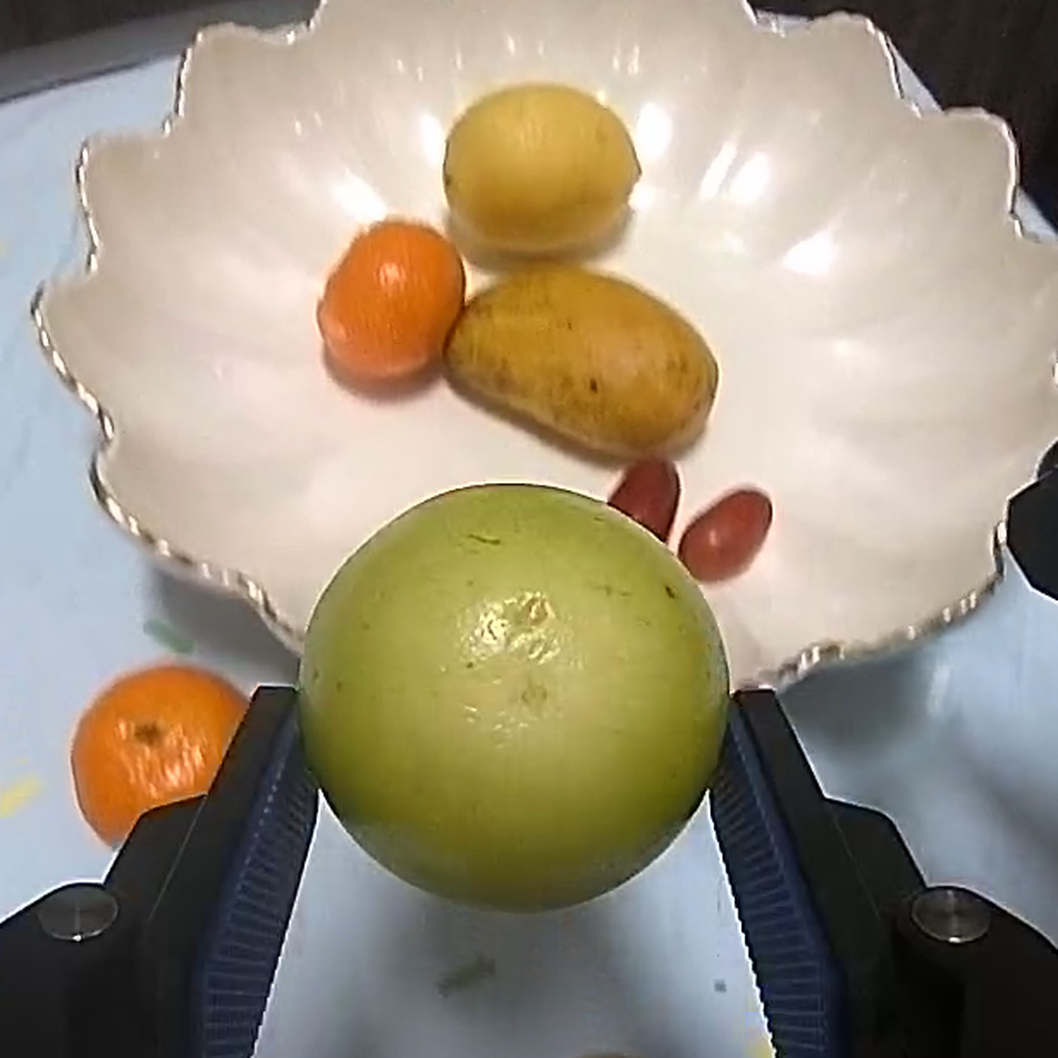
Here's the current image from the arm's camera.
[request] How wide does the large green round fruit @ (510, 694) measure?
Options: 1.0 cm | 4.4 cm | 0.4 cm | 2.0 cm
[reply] 4.4 cm
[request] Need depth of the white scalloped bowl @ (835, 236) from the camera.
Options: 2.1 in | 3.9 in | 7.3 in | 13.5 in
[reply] 13.5 in
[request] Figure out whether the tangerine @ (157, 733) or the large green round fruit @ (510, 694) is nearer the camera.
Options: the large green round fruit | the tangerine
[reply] the large green round fruit
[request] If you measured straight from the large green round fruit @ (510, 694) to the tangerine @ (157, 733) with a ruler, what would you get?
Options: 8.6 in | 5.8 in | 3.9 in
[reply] 5.8 in
